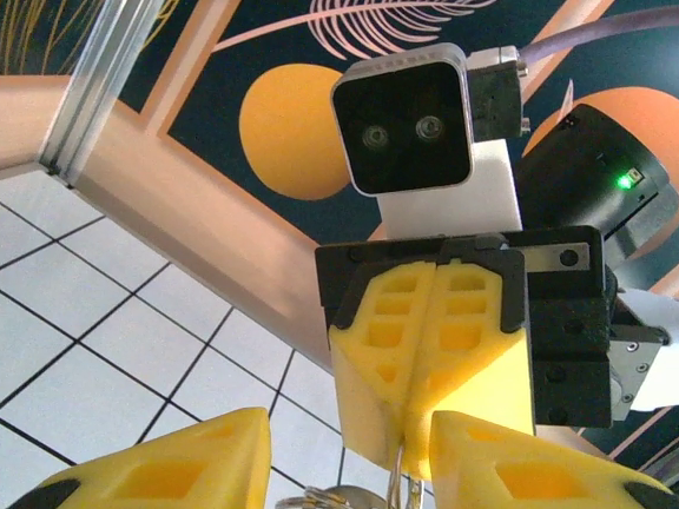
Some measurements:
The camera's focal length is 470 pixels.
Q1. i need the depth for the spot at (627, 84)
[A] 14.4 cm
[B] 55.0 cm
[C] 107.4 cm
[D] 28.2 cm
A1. [B] 55.0 cm

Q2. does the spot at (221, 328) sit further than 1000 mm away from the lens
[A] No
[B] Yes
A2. [A] No

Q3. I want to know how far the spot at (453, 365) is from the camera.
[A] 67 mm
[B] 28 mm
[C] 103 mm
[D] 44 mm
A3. [C] 103 mm

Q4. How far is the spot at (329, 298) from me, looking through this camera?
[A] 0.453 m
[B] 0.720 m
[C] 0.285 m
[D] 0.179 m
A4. [D] 0.179 m

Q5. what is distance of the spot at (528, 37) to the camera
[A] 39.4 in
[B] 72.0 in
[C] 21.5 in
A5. [C] 21.5 in

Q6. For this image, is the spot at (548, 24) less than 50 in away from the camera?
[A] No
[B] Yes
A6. [B] Yes

